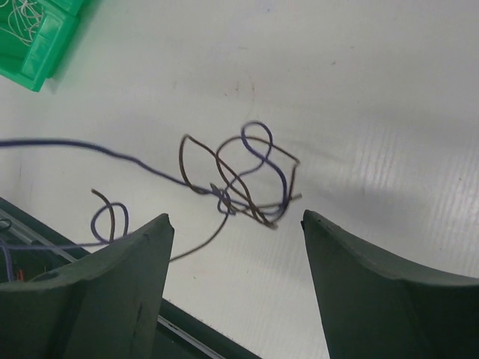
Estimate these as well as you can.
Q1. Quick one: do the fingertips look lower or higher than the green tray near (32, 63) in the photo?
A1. lower

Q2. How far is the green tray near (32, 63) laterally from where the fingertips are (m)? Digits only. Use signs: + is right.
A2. -0.270

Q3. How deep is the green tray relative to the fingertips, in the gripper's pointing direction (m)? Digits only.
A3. 0.279

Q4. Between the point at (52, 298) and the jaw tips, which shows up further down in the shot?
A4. the point at (52, 298)

